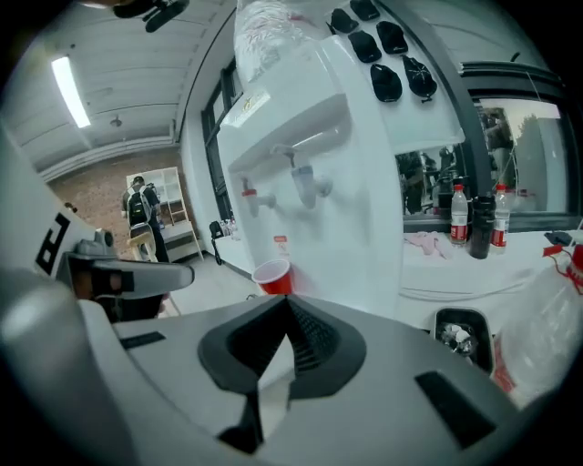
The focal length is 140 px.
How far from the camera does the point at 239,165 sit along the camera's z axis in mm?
247

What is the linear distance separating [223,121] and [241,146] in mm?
99

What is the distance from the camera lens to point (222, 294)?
4.001ft

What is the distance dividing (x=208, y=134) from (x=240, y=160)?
2526mm

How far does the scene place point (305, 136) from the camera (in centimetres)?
17.4

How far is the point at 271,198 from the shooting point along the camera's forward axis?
0.250m

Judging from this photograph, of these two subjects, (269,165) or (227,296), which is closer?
(269,165)

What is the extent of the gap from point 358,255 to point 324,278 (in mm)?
78

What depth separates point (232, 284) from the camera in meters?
1.361

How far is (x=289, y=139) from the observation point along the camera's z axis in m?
0.186

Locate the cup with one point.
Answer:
[272, 277]

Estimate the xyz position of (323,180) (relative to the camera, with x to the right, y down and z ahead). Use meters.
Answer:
(0.044, -0.064, 0.174)

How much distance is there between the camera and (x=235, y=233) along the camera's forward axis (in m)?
1.405

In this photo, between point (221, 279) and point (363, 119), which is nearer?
point (363, 119)

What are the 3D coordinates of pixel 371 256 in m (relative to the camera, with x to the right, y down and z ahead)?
(0.107, 0.036, 0.166)

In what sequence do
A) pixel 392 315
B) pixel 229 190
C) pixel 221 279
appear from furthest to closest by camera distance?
pixel 221 279 → pixel 229 190 → pixel 392 315

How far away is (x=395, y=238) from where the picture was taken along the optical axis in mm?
120

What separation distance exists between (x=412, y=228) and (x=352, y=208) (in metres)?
0.623
